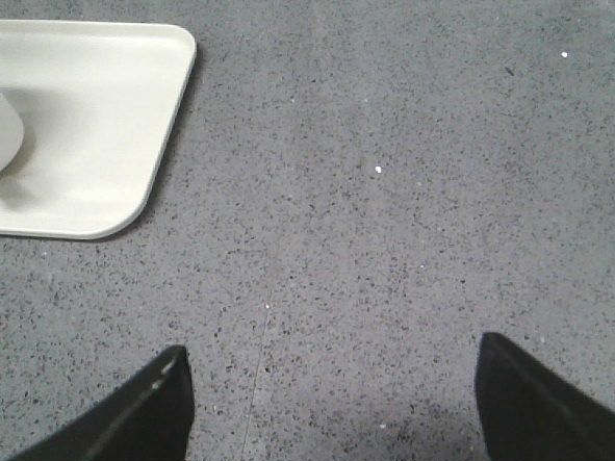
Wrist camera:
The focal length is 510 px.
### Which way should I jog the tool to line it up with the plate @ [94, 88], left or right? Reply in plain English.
The plate @ [94, 88]? left.

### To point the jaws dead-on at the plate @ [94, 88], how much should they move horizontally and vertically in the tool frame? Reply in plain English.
Shift 0.197 metres to the left and 0.038 metres up.

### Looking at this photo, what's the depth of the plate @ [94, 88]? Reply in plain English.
Somewhere near 0.426 metres.

